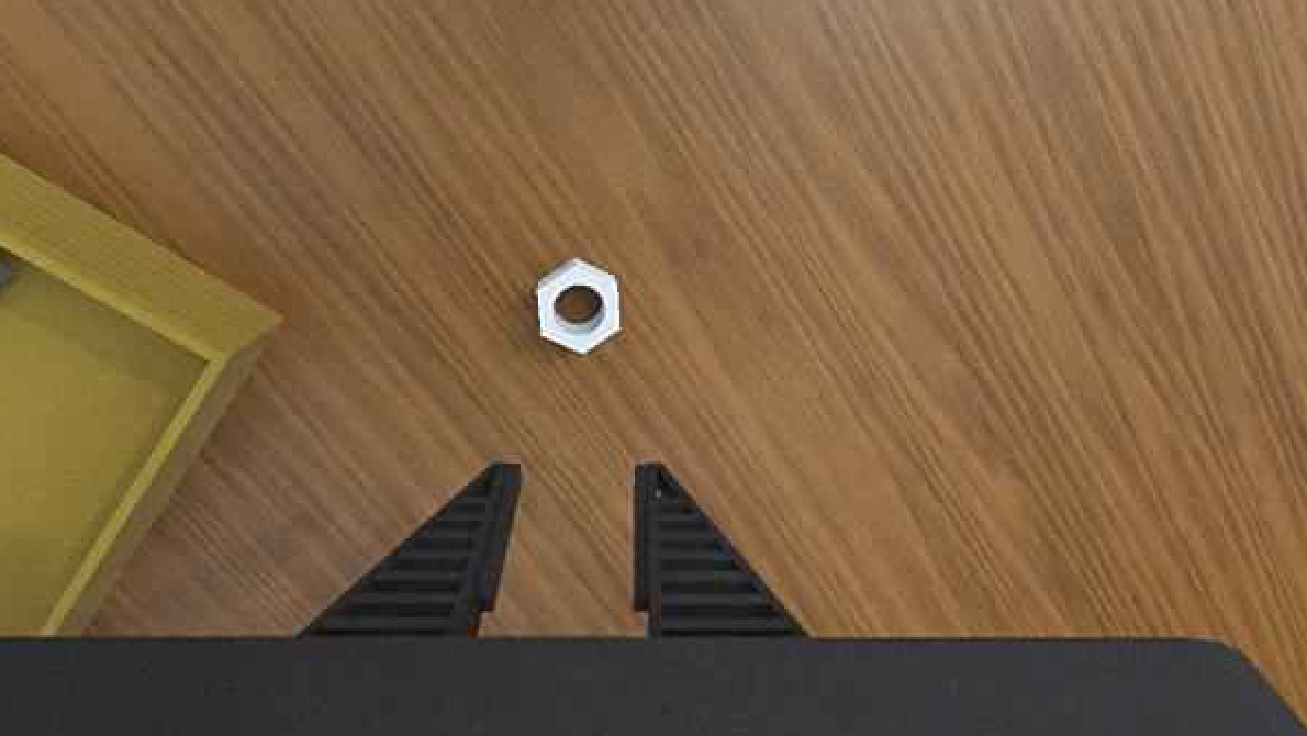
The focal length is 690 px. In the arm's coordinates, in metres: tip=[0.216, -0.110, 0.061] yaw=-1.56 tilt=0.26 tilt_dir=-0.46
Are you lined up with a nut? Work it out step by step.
Nut: pixel (583, 330)
Where the gripper would land: (569, 353)
Gap right in the image ~ 0.004 m
Gap up in the image ~ 0.008 m
Image right, in the arm's axes = (cos(yaw), sin(yaw)) = (cos(-1.56), sin(-1.56)) = (0.011, -1.000)
Image up, in the arm's axes = (-sin(yaw), cos(yaw)) = (1.000, 0.011)
Move = gap right * image right + gap up * image up = 0.004 * (0.011, -1.000) + 0.008 * (1.000, 0.011) = (0.008, -0.004) m
Target = tip + move = (0.216, -0.110) + (0.008, -0.004) = (0.224, -0.114) m
Distance to move = sqrt(0.008**2 + (-0.004)**2) = 0.009 m
Lined up (within 0.02 m)? 0.009 < 0.02, so yes
